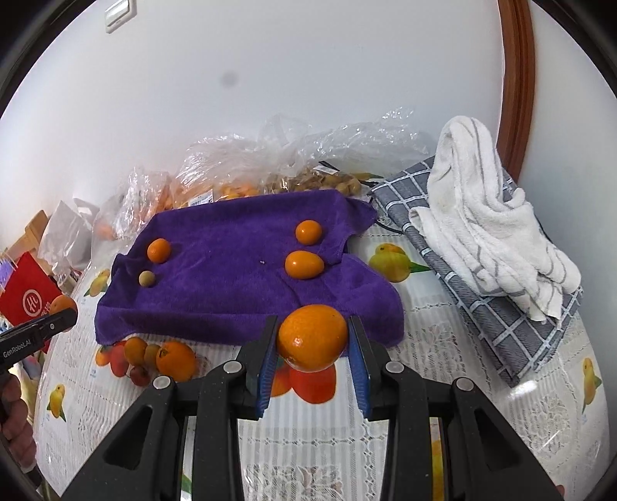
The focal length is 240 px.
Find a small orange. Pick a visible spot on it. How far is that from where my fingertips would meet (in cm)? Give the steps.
Where the fingertips would meet: at (315, 327), depth ≈ 12.9 cm
Small orange: at (309, 230), depth ≈ 28.9 cm
Ahead = object depth - fingertip depth = 28.9 - 12.9 = 16.0 cm
Right of the fingertips ≈ -0.6 cm
Down from the fingertips ≈ -7.5 cm
Total distance = √(ahead² + right² + down²) = √(16.0² + (-0.6)² + (-7.5)²) = 17.7 cm
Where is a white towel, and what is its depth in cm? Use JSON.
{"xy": [491, 241], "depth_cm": 19.4}
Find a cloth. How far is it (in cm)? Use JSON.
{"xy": [223, 277], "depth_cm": 28.0}
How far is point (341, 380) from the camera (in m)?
0.188
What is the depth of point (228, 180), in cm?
38.2
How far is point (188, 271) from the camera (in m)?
0.293
